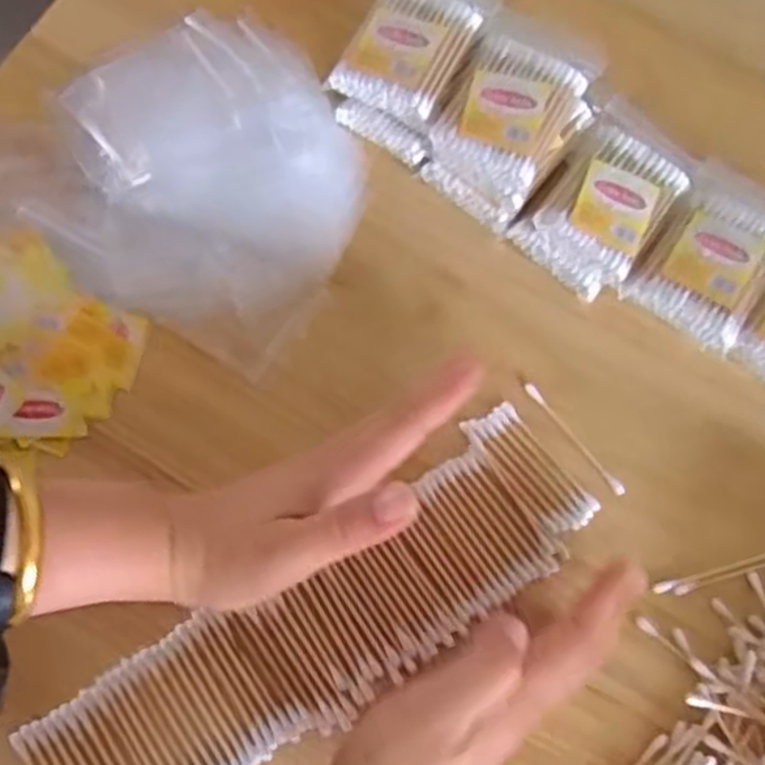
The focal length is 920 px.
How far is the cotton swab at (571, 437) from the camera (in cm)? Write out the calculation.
Opposite edges: (522, 382), (622, 496)
Physical size ~ 7.8 cm
Apparent size = sqrt((622 - 522)**2 + (496 - 382)**2) = 152 px
Distance = focal length * physical size / apparent size = 920 * 7.8 / 152 = 47.2 cm
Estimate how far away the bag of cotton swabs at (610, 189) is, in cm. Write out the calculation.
Opposite edges: (658, 132), (549, 274)
Physical size ~ 9.7 cm
Apparent size = sqrt((658 - 549)**2 + (274 - 132)**2) = 179 px
Distance = focal length * physical size / apparent size = 920 * 9.7 / 179 = 49.9 cm
